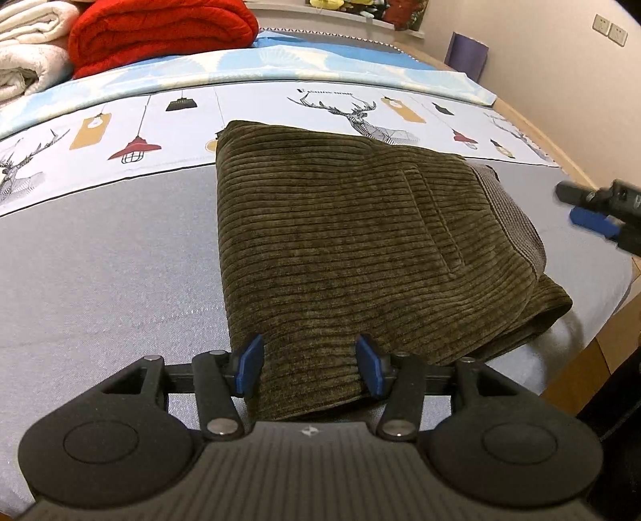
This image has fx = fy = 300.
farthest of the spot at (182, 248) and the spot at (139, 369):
spot at (182, 248)
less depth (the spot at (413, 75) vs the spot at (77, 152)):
spot at (77, 152)
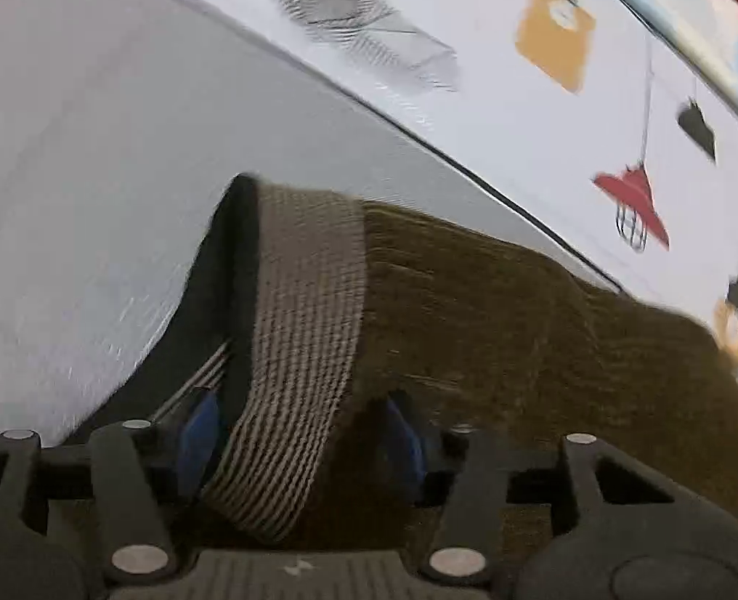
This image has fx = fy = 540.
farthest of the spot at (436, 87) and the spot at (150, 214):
spot at (436, 87)
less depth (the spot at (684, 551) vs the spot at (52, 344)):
spot at (684, 551)
